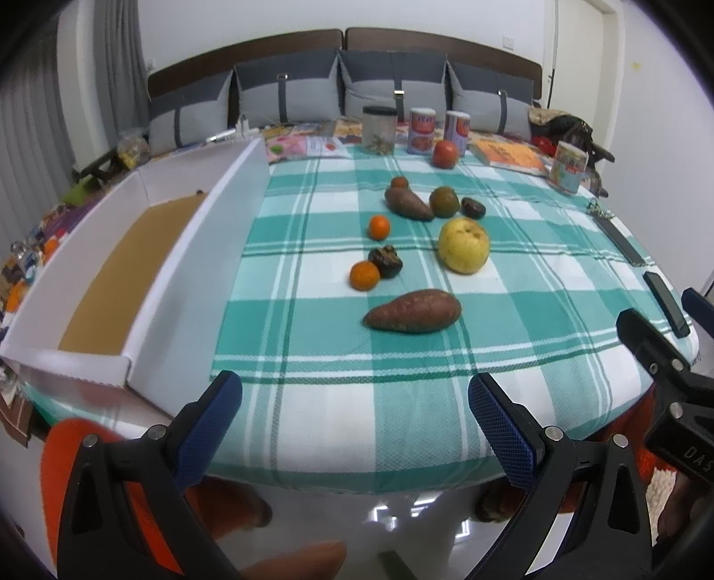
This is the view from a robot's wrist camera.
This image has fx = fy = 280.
the long white cardboard box at pixel (191, 250) camera range:
20.5 cm.
depth at the green-and-white checked tablecloth at pixel (401, 357):
23.9 cm.
proximity winner the point at (153, 327) vs the red tomato-like fruit at pixel (445, 153):
The point at (153, 327).
further back: the point at (535, 210) or the orange tangerine at pixel (363, 275):
The point at (535, 210).
viewer distance to the small dark fruit at pixel (473, 207):
39.0 cm.
farther object (the round green-brown fruit at pixel (443, 201) | the big yellow pear-like fruit at pixel (463, 246)):
The round green-brown fruit.
the smaller sweet potato at pixel (408, 203) depth:
37.9 cm.
the point at (375, 258) depth from viewpoint:
29.0 cm.
